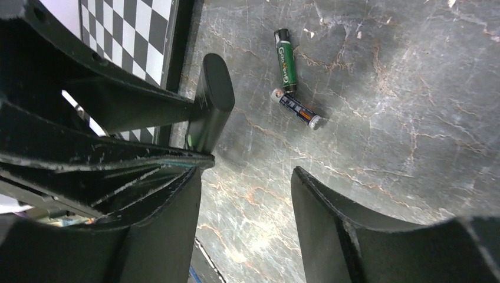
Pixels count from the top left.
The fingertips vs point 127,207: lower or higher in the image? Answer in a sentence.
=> In the image, the fingertips appear higher than point 127,207.
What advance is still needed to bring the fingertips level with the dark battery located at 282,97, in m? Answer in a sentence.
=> The dark battery located at 282,97 lies ahead of the gripper tips, along the gripper axis, by 0.06m.
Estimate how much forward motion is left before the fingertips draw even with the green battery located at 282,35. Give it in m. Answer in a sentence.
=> In the gripper's forward direction, the gap from the tips to the green battery located at 282,35 measures 0.09m.
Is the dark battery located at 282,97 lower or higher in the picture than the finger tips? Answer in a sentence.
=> In the picture, the dark battery located at 282,97 appears higher than the finger tips.
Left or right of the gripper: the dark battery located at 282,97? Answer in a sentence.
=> To reach the dark battery located at 282,97, the hand has to go right.
